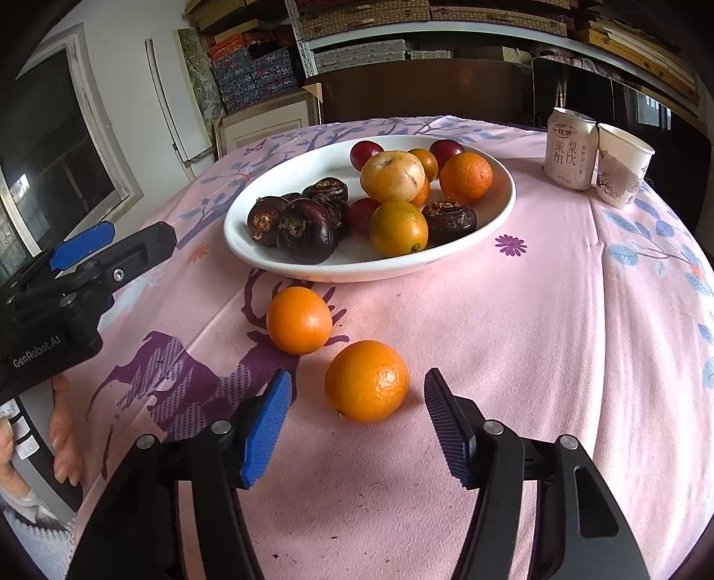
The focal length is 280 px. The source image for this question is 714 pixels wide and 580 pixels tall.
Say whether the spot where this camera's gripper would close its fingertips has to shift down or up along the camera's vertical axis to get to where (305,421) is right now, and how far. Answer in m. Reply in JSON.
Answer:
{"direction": "down", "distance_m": 0.023}

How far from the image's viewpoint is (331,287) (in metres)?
0.188

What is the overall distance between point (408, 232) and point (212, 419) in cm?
16.2

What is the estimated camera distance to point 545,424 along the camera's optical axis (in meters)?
0.100

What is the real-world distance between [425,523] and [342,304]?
13.4cm

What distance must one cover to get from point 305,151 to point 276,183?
187 mm

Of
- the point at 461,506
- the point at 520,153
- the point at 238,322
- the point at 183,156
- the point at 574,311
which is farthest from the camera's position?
the point at 183,156

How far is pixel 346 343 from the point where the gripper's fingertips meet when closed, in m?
0.032

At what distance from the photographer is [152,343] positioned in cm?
18.7

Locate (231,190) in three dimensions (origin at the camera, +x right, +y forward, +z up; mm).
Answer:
(-198, 370, 178)

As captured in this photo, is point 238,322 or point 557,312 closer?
point 557,312

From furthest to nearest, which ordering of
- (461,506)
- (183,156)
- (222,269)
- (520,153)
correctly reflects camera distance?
(183,156) > (520,153) > (222,269) > (461,506)

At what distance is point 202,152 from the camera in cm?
117.6

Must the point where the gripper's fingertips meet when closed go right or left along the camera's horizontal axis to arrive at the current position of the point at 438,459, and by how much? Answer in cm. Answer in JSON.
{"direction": "right", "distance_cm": 3.5}

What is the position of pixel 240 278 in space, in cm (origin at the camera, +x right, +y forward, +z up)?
(-9.9, 21.5, 2.2)

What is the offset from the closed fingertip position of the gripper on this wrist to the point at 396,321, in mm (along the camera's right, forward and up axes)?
(21, 31, 26)

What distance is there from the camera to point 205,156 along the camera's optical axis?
120.6 centimetres

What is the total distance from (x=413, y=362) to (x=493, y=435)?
0.076m

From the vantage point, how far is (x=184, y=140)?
1042 mm

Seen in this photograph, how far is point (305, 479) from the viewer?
0.109 m

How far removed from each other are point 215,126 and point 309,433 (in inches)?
64.27

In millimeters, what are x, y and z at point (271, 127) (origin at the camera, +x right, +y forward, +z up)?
(-414, 1058, 834)

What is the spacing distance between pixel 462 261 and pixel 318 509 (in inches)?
6.82

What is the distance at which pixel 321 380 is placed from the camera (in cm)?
14.4

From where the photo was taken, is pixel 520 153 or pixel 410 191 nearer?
pixel 410 191

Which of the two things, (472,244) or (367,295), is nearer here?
(472,244)

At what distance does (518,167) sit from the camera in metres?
0.269
